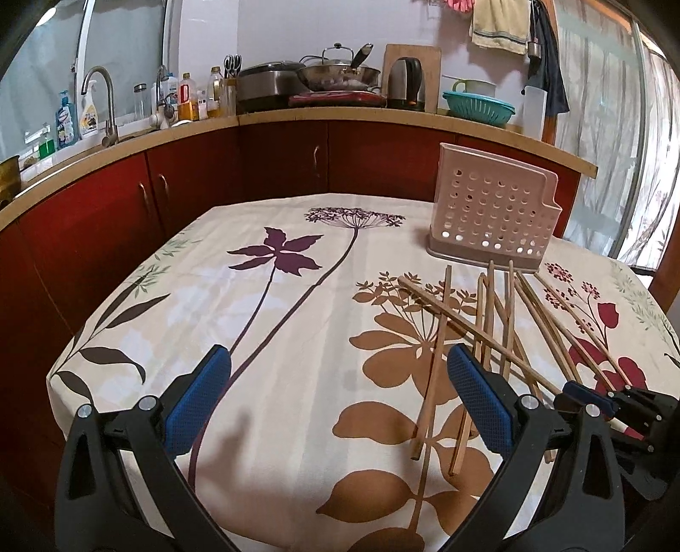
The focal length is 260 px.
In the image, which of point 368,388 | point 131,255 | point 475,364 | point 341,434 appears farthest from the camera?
point 131,255

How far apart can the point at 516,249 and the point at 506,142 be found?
382mm

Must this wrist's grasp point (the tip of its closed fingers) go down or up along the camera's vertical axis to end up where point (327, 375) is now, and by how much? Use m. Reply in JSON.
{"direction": "down", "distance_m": 0.044}

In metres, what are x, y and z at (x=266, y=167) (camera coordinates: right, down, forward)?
(-0.256, -0.375, 0.839)

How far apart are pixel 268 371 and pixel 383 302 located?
0.438 feet

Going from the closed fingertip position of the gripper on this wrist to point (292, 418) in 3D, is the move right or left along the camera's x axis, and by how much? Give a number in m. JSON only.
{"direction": "left", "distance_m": 0.033}

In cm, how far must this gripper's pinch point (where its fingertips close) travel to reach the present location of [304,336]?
10.3

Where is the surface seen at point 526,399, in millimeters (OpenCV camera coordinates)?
(62, 41, 63)

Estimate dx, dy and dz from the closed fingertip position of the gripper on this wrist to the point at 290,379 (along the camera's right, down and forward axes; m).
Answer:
(-0.038, 0.047, 0.059)

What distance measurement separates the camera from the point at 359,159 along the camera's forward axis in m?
0.70

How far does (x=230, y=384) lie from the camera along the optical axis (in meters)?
0.18

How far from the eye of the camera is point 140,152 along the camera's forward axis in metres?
0.48

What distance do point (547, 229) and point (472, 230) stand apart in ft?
0.39

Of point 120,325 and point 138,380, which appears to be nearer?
point 138,380

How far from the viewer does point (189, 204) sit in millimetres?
707

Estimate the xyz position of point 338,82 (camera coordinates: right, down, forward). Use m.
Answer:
(-0.003, -0.679, 0.745)

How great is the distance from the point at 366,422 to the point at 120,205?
717 millimetres

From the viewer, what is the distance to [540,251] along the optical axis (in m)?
0.29

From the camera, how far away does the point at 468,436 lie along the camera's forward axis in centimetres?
14.2

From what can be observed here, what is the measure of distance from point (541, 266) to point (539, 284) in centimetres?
6.4

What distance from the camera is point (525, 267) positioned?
1.026 ft

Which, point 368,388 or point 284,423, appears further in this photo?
point 368,388

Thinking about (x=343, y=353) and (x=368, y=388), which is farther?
(x=343, y=353)

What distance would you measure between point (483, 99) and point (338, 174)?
0.59 metres

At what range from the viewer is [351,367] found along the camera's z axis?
0.660 ft

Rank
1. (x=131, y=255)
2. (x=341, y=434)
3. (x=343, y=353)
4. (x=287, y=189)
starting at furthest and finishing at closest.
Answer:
(x=287, y=189) → (x=131, y=255) → (x=343, y=353) → (x=341, y=434)

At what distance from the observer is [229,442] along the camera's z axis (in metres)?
0.14
